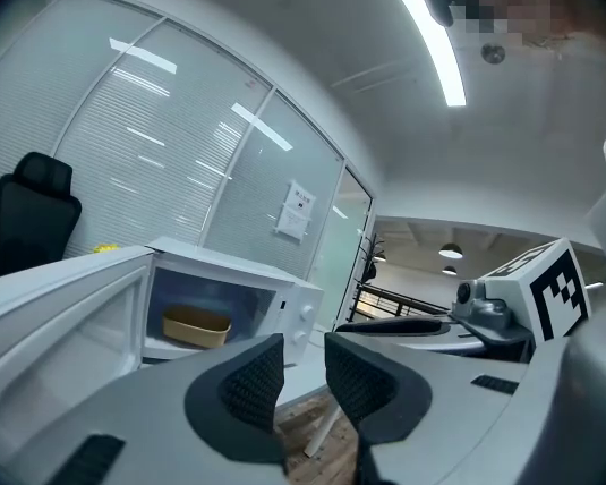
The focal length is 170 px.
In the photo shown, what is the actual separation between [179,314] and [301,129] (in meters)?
1.651

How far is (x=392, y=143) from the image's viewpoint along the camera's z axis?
8.451 ft

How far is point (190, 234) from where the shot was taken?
0.962m

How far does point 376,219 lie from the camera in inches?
99.84

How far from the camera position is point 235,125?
1.033 m

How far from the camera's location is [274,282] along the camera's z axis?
41.0 cm

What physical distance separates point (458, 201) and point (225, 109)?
2687 mm

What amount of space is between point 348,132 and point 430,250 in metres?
4.281

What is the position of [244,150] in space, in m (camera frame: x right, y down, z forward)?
(-0.418, -0.664, 1.116)

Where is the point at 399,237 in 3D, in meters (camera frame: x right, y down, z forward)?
(2.850, -0.173, 4.694)

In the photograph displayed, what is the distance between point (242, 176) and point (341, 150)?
47.88 inches

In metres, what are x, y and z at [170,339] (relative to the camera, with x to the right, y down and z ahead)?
(-0.307, 0.220, 0.302)

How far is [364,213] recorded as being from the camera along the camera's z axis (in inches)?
94.67

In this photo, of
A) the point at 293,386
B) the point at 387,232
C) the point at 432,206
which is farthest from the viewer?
the point at 387,232

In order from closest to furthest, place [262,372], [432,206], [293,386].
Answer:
[262,372] < [293,386] < [432,206]

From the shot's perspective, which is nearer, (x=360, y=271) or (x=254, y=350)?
(x=254, y=350)

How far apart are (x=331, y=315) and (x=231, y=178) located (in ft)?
6.548

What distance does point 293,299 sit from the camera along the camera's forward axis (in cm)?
43.3

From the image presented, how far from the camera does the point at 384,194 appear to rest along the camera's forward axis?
253.9cm

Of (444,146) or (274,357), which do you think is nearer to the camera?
(274,357)

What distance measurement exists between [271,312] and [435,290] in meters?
5.519

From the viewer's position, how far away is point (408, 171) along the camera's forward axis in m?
2.389

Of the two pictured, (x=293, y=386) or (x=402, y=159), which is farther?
(x=402, y=159)
